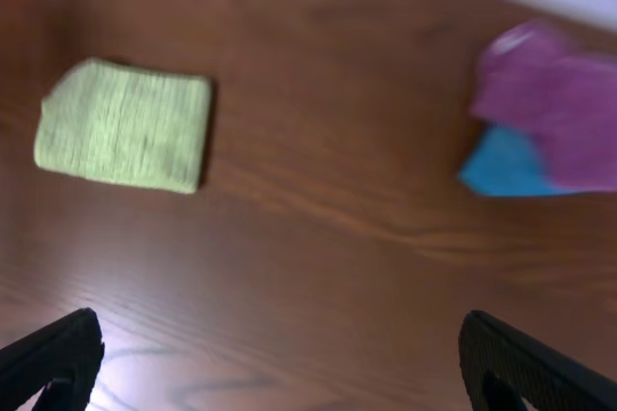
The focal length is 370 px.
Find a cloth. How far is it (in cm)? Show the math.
Location: (121, 131)
Edges: (43, 111), (204, 138)
Apparent size = sqrt((204 - 43)**2 + (138 - 111)**2) = 163 px
Actual size ~ 18.4 cm
Distance = focal length * actual size / apparent size = 370 * 18.4 / 163 = 41.8 cm
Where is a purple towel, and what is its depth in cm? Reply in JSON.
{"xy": [563, 95], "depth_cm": 41.9}
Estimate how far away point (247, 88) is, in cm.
43.9
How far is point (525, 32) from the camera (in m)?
0.451
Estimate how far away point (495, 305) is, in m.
0.424
